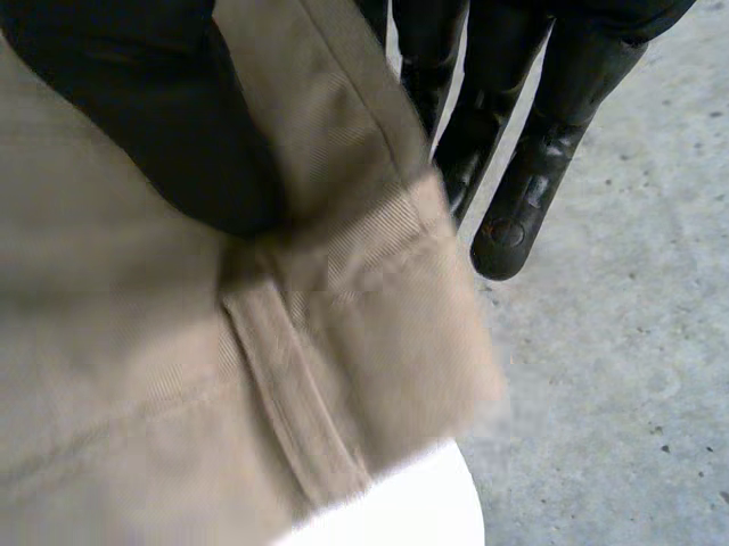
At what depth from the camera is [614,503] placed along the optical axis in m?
0.497

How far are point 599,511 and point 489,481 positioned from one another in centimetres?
12.2

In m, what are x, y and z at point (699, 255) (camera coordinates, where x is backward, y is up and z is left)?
(-0.441, 0.014, -0.337)

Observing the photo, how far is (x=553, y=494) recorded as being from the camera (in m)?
0.514

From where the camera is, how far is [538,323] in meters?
0.492

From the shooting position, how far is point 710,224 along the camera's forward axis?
0.435 meters

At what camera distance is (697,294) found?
446 millimetres

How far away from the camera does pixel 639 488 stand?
1.598ft

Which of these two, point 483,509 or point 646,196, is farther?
point 483,509

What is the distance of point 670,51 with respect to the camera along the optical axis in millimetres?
424

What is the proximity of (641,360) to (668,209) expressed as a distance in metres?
0.158

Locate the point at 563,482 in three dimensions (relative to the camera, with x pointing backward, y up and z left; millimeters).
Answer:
(-509, -245, -232)

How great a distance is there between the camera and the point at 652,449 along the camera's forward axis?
47.8 cm

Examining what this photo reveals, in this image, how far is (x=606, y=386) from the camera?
1.580 feet

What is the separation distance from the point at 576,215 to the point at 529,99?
130 mm

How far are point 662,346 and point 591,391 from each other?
0.085m

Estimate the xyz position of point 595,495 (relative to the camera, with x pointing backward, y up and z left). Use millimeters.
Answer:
(-501, -255, -264)

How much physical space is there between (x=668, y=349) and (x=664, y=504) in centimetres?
17.4

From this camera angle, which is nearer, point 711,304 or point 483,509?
point 711,304

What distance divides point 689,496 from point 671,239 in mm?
277
